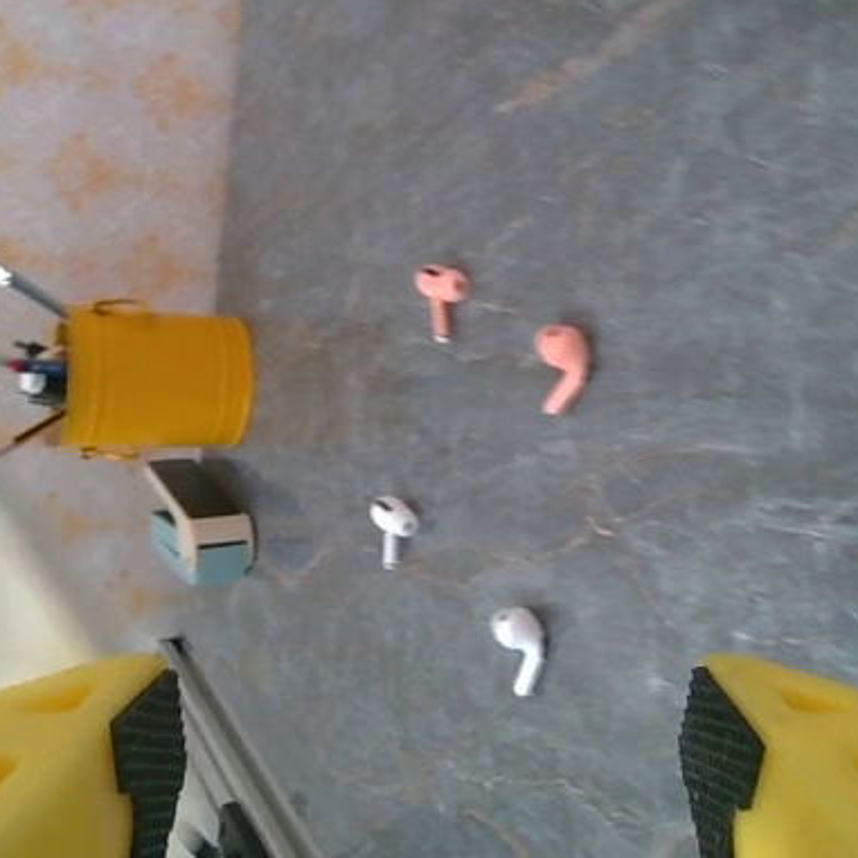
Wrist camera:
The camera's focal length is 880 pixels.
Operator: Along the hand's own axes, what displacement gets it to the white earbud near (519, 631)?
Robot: right: 3.1 cm, down: 15.0 cm, forward: 17.1 cm
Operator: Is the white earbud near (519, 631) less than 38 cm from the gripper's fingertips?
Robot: yes
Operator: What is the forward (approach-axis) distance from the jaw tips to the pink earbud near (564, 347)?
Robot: 20.0 cm
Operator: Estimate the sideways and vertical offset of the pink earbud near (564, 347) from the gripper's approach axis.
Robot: right: 4.5 cm, down: 5.2 cm
